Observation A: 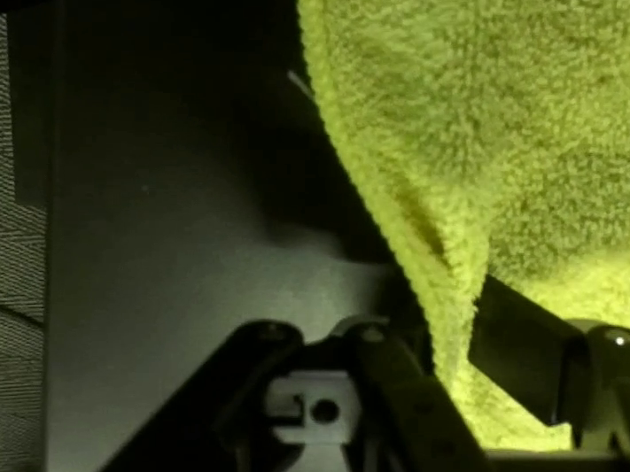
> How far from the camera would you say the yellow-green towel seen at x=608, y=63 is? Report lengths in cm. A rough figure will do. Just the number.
14
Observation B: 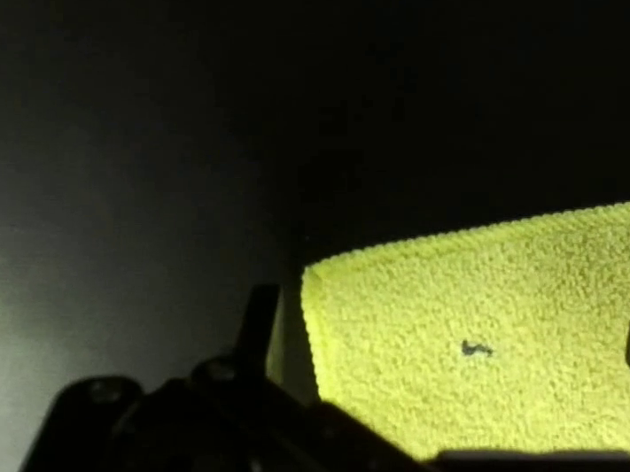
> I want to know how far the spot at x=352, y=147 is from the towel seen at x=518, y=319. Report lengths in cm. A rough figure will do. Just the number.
7
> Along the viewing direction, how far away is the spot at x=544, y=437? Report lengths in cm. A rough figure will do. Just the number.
19
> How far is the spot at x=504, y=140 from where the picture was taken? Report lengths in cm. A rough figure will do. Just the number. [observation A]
14
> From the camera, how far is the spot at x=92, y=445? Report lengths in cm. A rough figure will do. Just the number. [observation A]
18
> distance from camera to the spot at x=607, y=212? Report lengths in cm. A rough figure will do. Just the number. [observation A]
15
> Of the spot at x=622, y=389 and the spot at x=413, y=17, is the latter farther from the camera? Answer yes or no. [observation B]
No.
